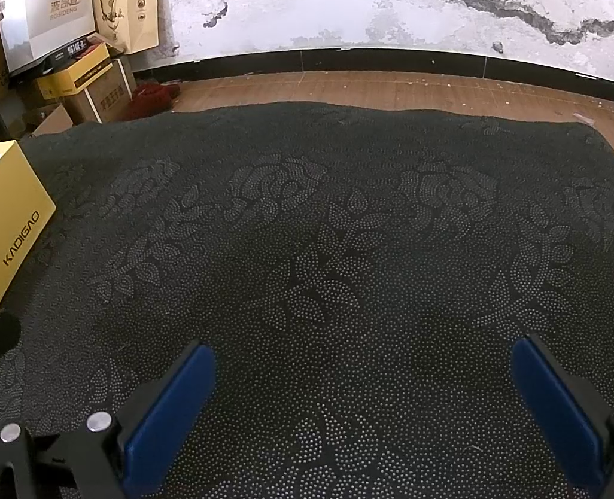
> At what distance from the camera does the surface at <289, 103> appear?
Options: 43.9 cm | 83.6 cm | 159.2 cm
43.9 cm
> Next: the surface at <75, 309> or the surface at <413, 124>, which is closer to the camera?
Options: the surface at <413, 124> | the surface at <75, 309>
the surface at <75, 309>
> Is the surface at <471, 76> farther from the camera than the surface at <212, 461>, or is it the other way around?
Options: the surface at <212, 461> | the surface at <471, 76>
the surface at <471, 76>
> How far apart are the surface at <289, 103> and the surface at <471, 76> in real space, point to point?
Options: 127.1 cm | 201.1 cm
127.1 cm
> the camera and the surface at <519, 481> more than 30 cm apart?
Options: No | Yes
No
